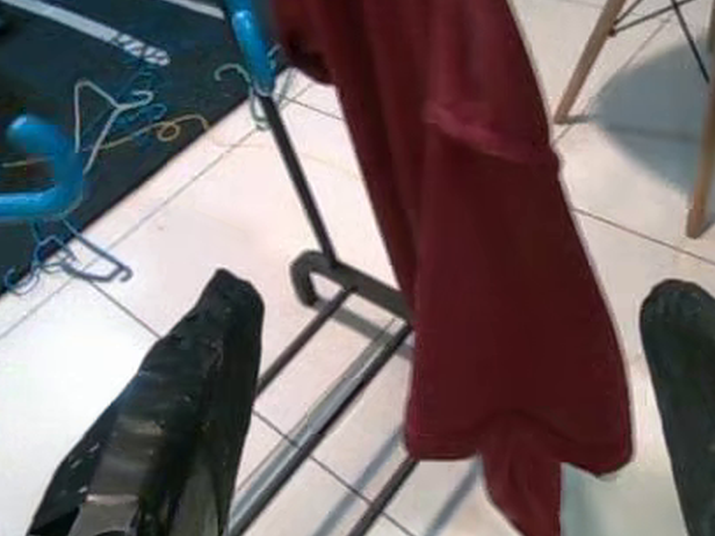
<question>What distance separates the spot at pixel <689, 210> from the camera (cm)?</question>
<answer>About 101.1 centimeters</answer>
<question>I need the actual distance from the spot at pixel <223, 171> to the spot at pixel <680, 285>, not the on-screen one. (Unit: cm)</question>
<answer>About 123.7 centimeters</answer>
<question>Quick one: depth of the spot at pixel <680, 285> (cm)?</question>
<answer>About 9.8 centimeters</answer>
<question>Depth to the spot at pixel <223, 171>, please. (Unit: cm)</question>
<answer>About 128.8 centimeters</answer>
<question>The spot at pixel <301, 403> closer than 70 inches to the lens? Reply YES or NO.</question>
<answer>YES</answer>
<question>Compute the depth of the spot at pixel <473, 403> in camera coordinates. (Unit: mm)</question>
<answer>About 440 millimeters</answer>
